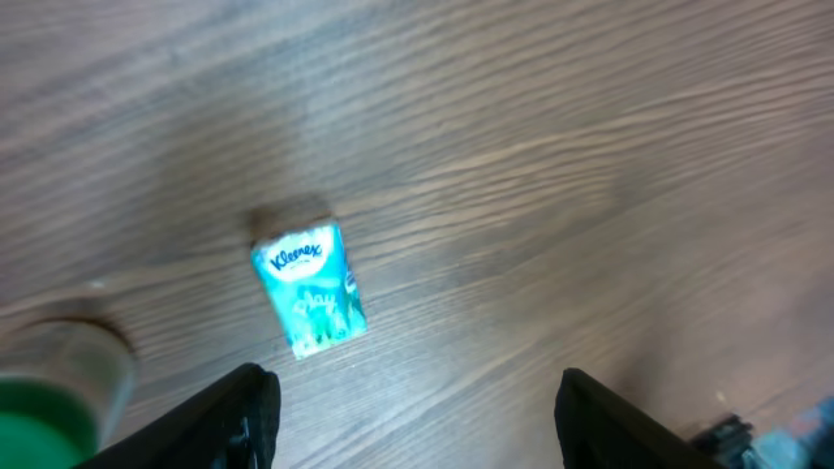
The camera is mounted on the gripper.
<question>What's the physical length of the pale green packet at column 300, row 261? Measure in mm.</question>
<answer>about 73 mm</answer>
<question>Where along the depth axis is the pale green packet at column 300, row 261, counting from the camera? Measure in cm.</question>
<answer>about 24.3 cm</answer>
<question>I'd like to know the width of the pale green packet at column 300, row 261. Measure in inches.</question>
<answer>about 1.9 in</answer>
